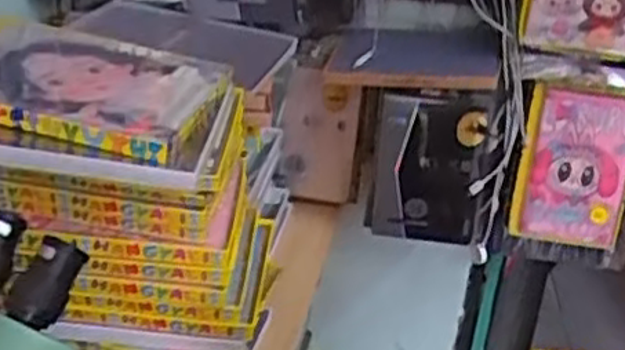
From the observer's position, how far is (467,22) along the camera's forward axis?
1150mm

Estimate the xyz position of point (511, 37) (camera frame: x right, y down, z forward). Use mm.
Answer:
(250, -173, 1103)

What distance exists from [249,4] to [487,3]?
0.303 meters

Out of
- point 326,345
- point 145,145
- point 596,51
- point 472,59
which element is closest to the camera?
point 145,145

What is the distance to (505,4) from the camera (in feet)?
3.603

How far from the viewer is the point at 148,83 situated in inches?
36.12

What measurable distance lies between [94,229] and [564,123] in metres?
0.623

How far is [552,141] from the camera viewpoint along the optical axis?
117.1cm

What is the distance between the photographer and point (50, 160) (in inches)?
31.59

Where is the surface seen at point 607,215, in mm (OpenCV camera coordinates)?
(399, 55, 1189)

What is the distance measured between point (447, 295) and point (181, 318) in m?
0.734

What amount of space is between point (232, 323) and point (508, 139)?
1.582 feet

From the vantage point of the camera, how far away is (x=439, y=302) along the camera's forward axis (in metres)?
1.509

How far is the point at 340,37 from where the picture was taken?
45.68 inches

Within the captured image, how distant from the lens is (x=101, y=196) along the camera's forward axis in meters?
0.854

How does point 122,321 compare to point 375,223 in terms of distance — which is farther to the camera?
point 375,223

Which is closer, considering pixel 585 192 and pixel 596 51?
pixel 596 51

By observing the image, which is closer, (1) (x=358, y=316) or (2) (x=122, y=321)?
(2) (x=122, y=321)

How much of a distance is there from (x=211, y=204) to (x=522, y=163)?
0.518m

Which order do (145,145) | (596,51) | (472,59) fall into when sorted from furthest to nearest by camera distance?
(472,59), (596,51), (145,145)

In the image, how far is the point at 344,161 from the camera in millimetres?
1263

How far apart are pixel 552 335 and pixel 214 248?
6.266 ft

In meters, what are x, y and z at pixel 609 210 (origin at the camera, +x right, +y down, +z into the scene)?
(0.399, 0.048, 1.184)
